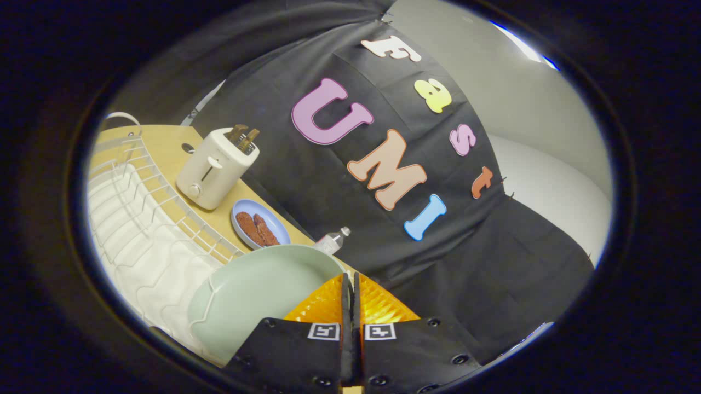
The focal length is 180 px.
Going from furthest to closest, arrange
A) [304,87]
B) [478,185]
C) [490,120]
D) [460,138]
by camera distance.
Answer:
[490,120]
[478,185]
[460,138]
[304,87]

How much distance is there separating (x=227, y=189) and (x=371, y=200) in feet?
2.117

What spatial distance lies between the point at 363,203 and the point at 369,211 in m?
0.059

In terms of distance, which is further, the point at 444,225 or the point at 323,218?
the point at 444,225

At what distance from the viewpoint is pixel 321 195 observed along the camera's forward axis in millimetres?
802

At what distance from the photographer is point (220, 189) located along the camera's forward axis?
12.99 inches

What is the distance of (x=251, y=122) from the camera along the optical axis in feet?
2.055

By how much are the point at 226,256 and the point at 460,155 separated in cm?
123.7

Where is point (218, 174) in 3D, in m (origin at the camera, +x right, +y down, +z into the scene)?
(-0.293, -0.074, 0.306)

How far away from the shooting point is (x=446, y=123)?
2.802 feet

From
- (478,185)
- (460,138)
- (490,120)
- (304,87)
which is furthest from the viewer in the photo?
(490,120)

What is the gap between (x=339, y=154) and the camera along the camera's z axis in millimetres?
766

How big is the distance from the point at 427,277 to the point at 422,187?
27.89 inches

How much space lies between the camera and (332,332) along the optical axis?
6.0 cm

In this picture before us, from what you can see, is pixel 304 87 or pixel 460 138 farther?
pixel 460 138

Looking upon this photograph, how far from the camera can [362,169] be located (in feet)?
2.666

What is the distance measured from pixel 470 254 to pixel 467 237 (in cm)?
17.7

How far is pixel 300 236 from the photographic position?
0.678m

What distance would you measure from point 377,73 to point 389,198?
0.769 metres

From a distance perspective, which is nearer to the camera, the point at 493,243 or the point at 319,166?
the point at 319,166

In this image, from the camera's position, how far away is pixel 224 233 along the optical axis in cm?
35.4

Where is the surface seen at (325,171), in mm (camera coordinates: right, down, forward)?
(-123, -167, 774)

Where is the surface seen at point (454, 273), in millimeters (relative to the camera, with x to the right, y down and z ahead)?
(679, 540, 985)
